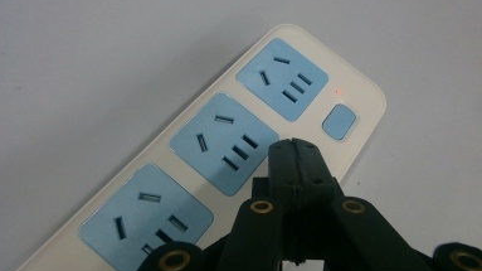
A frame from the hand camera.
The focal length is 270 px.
Say the depth of the blue switch. Answer in a sentence.
The distance between the lens and the blue switch is 129 mm.
Judging by the image, how wide do you think the blue switch is? Answer in a sentence.
In reality, the blue switch is 12 mm wide.
